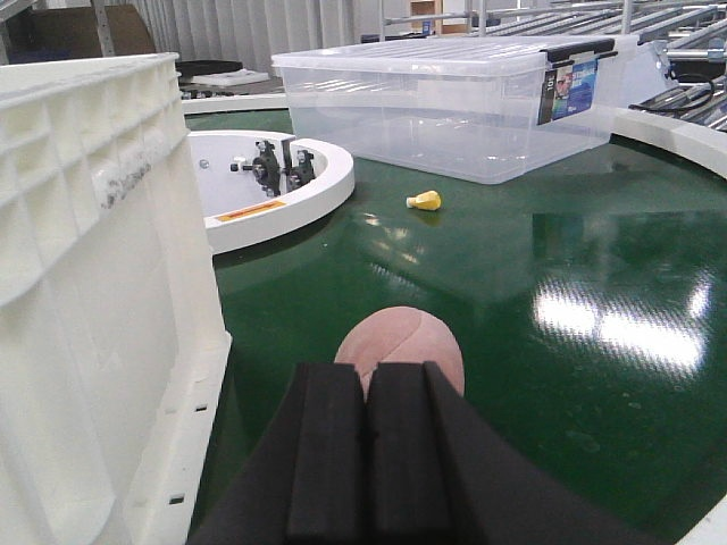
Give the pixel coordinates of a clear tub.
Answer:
(456, 114)

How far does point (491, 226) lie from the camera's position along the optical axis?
66.4 cm

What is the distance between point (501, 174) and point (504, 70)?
0.485 ft

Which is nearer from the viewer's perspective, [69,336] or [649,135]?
[69,336]

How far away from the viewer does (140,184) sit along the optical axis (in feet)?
0.985

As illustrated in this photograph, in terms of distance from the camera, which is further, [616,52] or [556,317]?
[616,52]

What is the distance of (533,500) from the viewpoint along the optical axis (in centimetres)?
7.4

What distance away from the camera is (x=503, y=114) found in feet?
2.522

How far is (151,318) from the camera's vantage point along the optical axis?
327 mm

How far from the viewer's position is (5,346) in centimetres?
17.4

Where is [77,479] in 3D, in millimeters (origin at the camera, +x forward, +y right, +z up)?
(215, -108, -84)

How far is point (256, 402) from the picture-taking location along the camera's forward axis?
39.3cm

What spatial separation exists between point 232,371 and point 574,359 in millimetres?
255

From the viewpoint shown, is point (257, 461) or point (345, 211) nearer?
point (257, 461)

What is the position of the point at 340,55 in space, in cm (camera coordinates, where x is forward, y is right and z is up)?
(102.6, -4.2, 37.0)

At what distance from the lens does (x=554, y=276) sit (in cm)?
53.6

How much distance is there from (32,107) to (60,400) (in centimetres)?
10.1

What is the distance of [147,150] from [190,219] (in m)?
0.091
